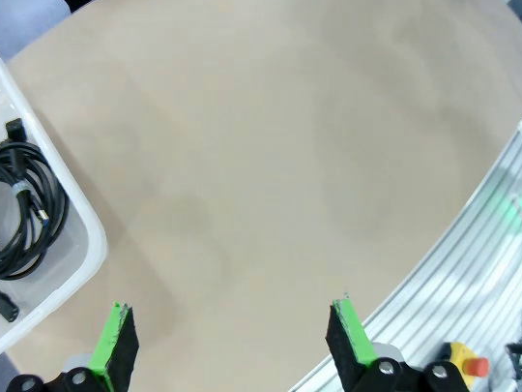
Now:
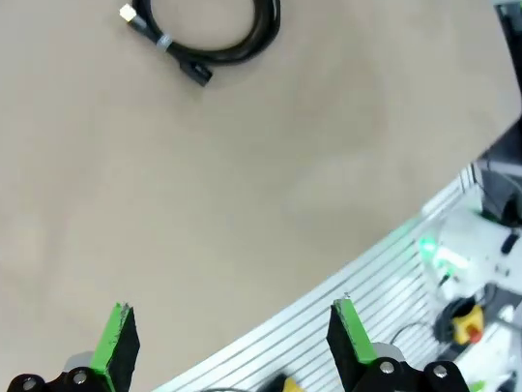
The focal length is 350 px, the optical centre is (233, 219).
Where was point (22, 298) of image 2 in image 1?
[229, 244]
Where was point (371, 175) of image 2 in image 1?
[465, 119]
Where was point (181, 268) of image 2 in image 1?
[360, 200]
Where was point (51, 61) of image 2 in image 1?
[229, 61]
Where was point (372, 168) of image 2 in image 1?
[464, 114]
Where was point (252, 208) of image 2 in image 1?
[397, 148]
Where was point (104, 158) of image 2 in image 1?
[286, 120]
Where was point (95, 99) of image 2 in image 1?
[269, 82]
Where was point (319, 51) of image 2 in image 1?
[399, 41]
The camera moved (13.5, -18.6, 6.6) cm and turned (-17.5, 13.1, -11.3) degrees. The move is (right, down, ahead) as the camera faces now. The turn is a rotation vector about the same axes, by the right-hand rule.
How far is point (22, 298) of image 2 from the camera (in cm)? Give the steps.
Match in image 1: (229, 244)
Lens distortion: too large to triangulate
Depth by eye ~ 31.8 cm
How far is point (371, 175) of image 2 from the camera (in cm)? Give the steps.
Match in image 1: (465, 119)
Lens distortion: too large to triangulate
Depth by eye ~ 41.9 cm
